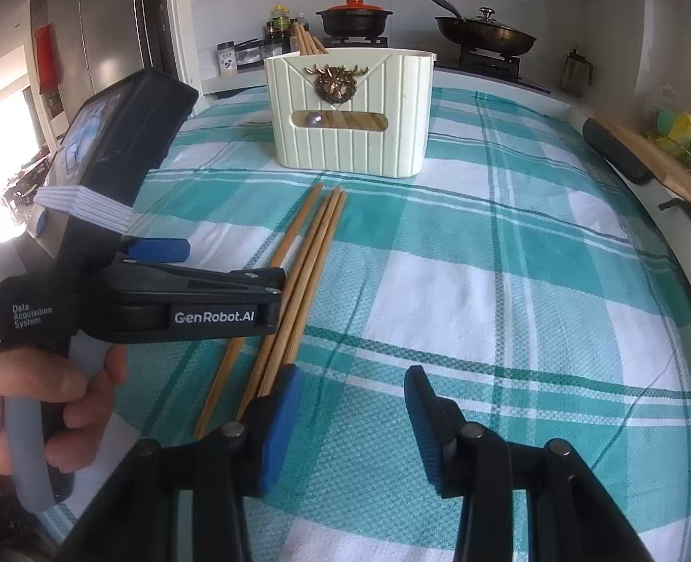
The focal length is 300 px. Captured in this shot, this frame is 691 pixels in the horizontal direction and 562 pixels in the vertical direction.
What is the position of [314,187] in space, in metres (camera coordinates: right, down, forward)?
(-0.029, -0.088, 0.275)

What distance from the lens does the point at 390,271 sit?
199 mm

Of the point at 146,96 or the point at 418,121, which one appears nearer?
the point at 146,96

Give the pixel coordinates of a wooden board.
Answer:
(663, 162)

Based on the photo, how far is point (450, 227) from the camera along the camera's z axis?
231 mm

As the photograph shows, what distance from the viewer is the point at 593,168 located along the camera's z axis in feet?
1.12

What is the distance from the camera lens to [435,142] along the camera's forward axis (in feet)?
1.17

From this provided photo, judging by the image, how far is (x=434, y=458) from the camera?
0.07m

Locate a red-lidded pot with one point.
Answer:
(354,16)

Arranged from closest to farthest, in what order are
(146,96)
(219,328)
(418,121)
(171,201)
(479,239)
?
(146,96)
(219,328)
(479,239)
(418,121)
(171,201)

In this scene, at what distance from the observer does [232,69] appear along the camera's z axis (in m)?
0.73

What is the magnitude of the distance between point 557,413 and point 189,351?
0.21 metres

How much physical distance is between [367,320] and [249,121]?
17.89 inches

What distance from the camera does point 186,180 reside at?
1.043 ft

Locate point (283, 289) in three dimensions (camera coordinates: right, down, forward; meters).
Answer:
(-0.040, 0.005, 0.190)

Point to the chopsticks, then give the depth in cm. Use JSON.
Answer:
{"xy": [307, 265], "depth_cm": 20.1}

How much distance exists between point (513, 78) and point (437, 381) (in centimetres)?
90.1

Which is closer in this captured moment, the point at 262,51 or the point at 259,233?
the point at 259,233

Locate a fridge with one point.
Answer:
(105, 33)

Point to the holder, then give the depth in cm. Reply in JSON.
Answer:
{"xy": [352, 112], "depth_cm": 24.9}

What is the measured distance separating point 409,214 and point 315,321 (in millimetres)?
126

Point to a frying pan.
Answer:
(485,38)

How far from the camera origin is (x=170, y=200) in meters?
0.29
